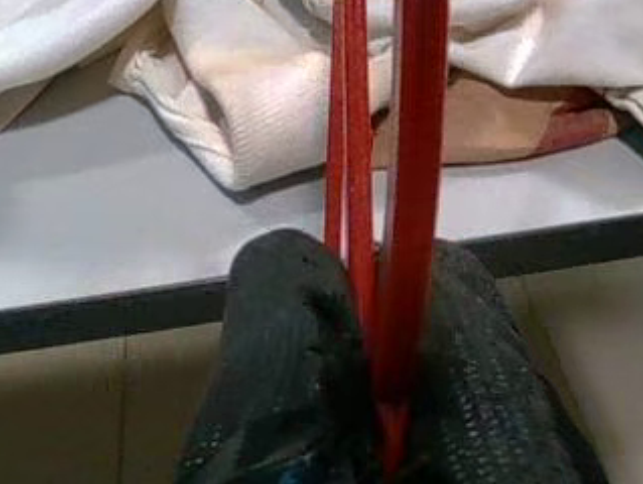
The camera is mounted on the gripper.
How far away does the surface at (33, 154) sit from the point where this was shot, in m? It's roughly 0.222 meters from the lens.
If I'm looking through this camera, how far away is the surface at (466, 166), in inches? I'd say 7.9 inches.
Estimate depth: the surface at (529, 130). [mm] Around 199 millimeters.
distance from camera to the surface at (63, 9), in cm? I'd say 22.2 centimeters.
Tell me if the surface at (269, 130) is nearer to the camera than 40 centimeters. Yes.
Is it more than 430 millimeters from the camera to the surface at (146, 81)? No.
